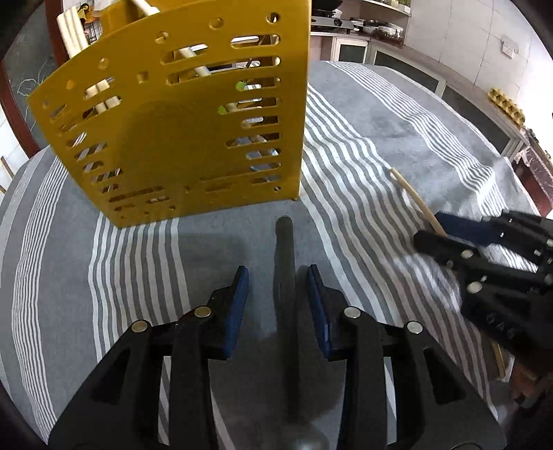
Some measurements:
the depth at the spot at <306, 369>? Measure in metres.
Estimated at 0.09 m.
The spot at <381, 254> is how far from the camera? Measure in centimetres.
I'd say 13 cm.
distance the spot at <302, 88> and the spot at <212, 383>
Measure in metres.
Around 0.16 m, point to point.
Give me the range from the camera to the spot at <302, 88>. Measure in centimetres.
It's 9 cm away.
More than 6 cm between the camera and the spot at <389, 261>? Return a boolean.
true
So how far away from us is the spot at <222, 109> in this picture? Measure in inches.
The camera is 3 in from the spot at <222, 109>.
